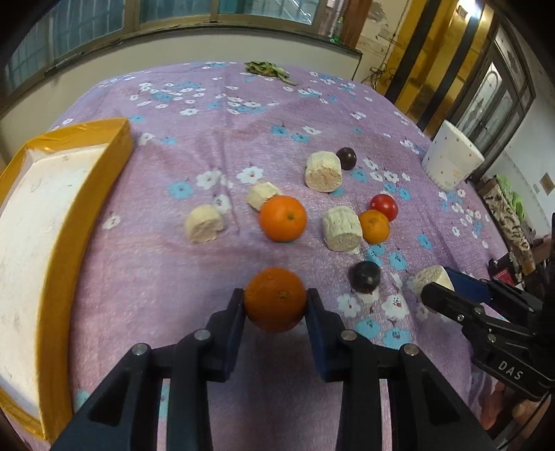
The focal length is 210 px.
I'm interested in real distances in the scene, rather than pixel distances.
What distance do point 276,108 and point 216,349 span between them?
329mm

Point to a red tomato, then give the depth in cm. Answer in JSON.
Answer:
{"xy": [384, 206], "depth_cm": 18.6}

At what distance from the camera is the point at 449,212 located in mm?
254

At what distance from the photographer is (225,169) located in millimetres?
197

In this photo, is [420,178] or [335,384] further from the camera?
[420,178]

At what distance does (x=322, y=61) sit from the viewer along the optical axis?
0.934 m

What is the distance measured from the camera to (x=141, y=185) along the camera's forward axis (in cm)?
17.2

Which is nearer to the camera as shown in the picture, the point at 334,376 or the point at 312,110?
the point at 334,376

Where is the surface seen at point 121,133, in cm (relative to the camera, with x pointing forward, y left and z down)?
(16.0, 15.8, -11.0)

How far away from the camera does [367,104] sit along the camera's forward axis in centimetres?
42.0

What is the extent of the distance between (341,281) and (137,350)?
144mm

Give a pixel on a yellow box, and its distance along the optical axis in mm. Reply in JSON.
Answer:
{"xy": [104, 194], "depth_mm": 148}

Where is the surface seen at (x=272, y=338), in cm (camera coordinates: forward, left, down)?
(12.8, 0.1, 6.5)

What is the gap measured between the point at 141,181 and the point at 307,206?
16.3cm

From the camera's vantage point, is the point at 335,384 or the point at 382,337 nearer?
the point at 335,384

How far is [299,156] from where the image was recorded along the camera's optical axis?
229 millimetres

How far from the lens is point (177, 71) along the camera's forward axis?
1.182ft

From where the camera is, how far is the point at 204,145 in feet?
0.691

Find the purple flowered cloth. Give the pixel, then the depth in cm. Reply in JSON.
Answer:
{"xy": [208, 271], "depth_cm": 14.4}

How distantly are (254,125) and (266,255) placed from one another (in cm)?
18.3
